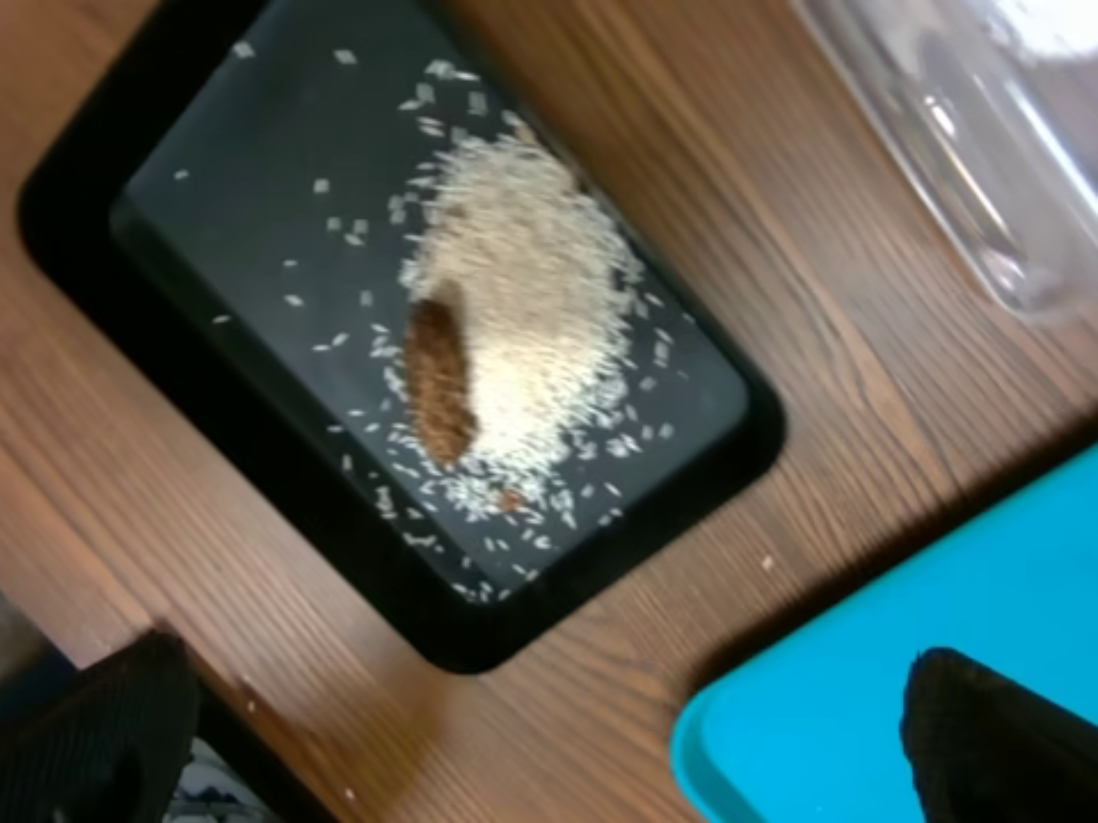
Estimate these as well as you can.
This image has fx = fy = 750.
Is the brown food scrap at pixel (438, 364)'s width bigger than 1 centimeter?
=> Yes.
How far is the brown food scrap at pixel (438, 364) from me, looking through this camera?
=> 29.6 centimeters.
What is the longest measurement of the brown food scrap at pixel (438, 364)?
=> 6.8 centimeters.
